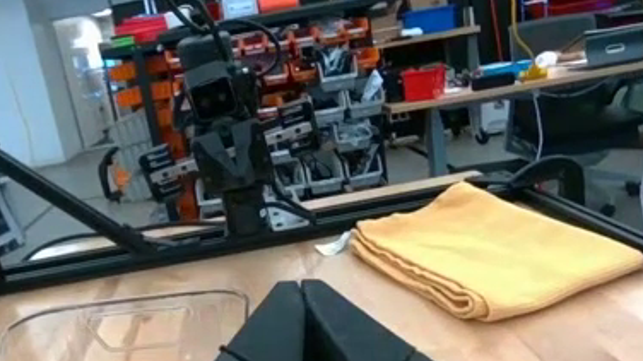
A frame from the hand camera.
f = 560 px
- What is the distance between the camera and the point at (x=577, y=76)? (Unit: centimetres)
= 185.3
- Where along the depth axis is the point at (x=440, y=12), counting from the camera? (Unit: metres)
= 2.879
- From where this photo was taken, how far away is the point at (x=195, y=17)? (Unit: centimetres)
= 58.7
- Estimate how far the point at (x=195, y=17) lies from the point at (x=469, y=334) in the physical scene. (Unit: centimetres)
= 40.5
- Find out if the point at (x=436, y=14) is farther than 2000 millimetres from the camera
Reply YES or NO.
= YES
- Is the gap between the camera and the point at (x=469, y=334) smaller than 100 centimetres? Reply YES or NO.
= YES
